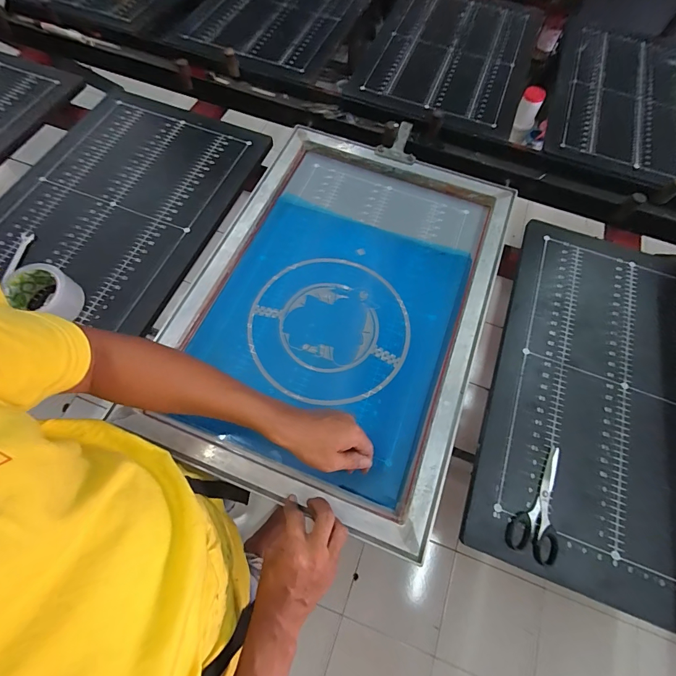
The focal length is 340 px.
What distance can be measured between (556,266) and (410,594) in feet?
3.832

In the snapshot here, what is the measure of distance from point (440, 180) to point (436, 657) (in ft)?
4.666

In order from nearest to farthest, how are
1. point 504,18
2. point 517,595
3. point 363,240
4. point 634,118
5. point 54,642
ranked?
point 54,642, point 363,240, point 634,118, point 504,18, point 517,595

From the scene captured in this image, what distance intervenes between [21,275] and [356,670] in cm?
140.4

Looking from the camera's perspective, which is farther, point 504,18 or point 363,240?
point 504,18

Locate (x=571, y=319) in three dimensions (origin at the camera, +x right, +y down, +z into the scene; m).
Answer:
(0.410, -0.032, 0.603)

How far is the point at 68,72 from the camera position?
85.6 cm

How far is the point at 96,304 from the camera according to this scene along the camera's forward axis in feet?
1.899

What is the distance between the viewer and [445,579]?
1228mm

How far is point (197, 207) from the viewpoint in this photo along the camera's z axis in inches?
26.15

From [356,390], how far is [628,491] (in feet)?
1.382

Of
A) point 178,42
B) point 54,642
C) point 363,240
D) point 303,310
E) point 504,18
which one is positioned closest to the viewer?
point 54,642

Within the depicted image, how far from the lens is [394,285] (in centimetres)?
62.1

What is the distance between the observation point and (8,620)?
168 millimetres

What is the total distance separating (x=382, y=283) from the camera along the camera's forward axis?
0.616 m

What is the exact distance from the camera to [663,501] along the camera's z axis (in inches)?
19.48

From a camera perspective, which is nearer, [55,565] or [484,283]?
[55,565]

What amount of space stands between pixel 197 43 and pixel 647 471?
133.8cm

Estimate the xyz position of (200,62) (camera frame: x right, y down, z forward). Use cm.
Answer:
(-33.0, -66.1, 82.3)

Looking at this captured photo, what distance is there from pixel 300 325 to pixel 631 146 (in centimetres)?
85.8

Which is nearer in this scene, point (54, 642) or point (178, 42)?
point (54, 642)

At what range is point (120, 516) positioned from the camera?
0.266 m

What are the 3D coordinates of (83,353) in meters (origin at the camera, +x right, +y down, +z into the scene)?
(-0.234, 0.014, 0.316)
